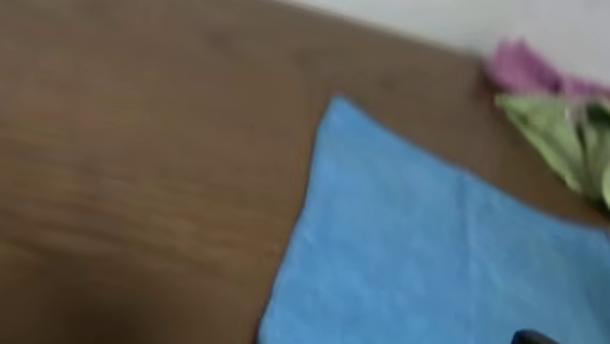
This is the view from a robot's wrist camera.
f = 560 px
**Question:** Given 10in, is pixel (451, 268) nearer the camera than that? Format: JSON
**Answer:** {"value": false}

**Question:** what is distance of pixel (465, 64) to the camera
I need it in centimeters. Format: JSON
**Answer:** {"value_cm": 73.0}

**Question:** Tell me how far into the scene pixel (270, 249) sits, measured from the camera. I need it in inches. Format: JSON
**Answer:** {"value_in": 15.2}

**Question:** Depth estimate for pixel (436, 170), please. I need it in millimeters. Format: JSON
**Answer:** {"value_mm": 542}

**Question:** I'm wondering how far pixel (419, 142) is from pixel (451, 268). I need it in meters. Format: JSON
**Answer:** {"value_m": 0.144}

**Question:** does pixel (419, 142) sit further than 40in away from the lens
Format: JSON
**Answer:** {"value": false}

